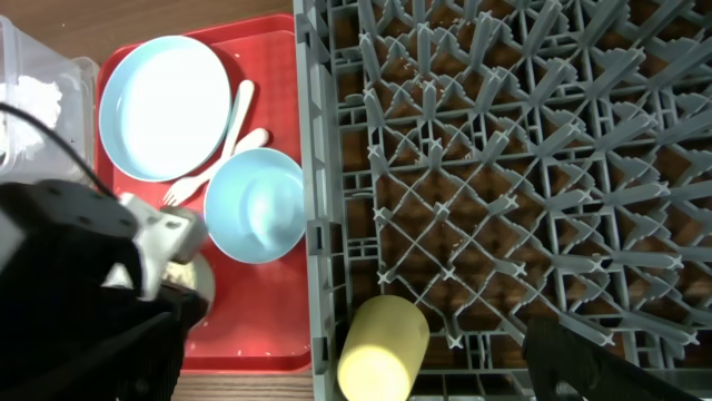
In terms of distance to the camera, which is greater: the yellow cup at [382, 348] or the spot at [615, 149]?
spot at [615, 149]
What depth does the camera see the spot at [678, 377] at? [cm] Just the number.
30.6
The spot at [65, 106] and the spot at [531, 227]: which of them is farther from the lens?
spot at [65, 106]
